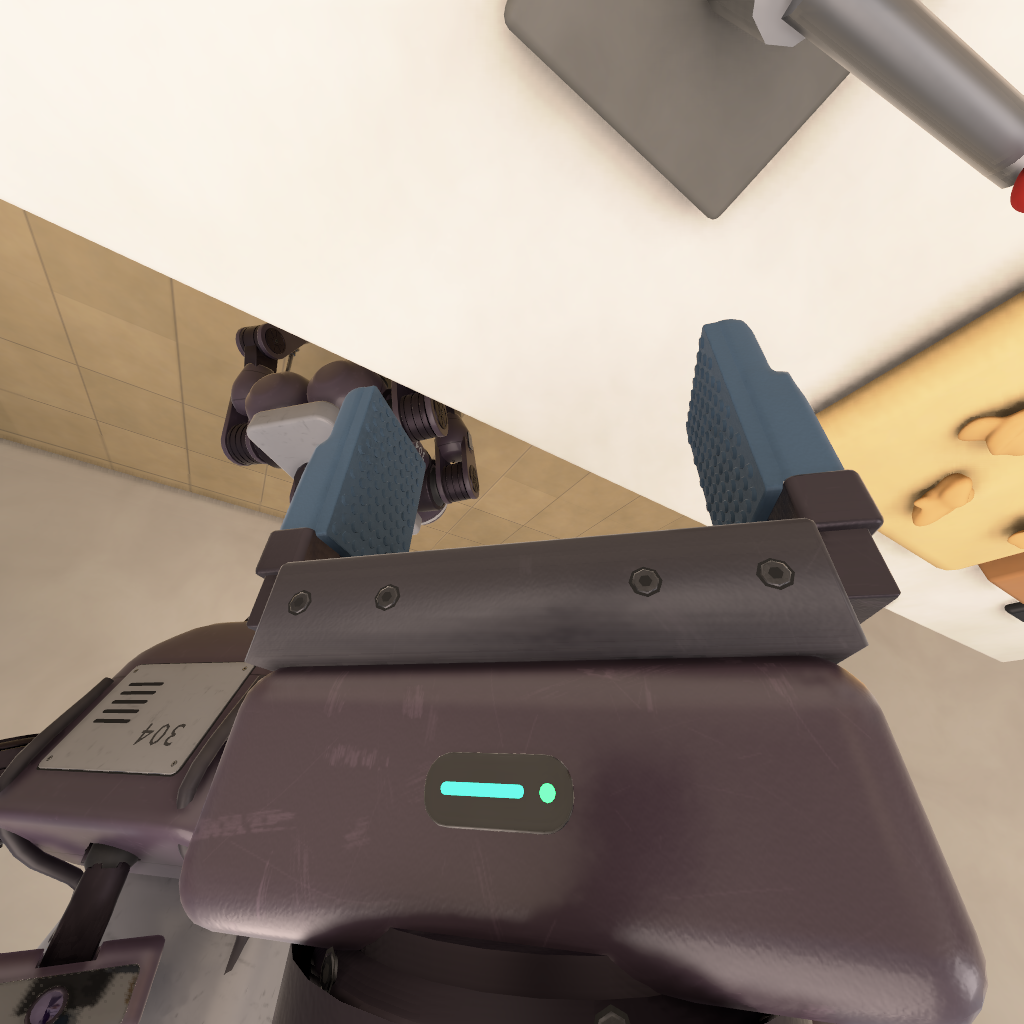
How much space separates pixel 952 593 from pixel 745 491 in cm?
121.2

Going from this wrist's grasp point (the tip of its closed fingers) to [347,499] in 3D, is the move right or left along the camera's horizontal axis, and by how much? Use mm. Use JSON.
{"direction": "left", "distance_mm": 49}

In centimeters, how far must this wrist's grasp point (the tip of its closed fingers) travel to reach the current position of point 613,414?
39.2

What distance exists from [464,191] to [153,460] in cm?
214.5

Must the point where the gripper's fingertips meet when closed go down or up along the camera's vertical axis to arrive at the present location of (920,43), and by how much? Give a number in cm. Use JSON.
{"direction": "up", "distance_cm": 14.5}

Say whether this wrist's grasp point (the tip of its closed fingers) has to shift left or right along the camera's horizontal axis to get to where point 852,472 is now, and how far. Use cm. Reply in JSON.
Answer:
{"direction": "right", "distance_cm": 5.0}

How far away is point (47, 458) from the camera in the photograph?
176.0 cm

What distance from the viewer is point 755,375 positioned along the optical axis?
0.287 ft

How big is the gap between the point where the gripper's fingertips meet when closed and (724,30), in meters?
0.27

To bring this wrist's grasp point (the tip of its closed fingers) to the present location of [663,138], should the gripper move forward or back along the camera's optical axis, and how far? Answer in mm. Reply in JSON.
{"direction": "forward", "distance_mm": 128}

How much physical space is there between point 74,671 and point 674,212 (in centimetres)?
227.9

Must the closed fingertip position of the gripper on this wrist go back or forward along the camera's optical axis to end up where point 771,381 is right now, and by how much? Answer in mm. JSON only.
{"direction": "back", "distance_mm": 41}

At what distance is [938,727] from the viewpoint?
2.07 metres

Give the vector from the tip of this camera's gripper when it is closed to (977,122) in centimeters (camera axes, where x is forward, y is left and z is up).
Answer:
(4.5, -18.9, 13.2)

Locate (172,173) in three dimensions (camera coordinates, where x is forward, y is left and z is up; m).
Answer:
(0.309, 0.258, 0.257)

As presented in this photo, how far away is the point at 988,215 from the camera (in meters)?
0.31

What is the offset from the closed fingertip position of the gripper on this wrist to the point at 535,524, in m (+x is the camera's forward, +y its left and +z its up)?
(1.993, -0.114, -0.098)

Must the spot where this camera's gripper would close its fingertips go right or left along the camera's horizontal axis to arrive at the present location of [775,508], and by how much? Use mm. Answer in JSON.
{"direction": "right", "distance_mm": 42}

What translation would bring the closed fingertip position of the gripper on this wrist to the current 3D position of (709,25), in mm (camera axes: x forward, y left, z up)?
(90, -97, 227)

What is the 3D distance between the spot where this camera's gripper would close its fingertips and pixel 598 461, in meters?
0.45
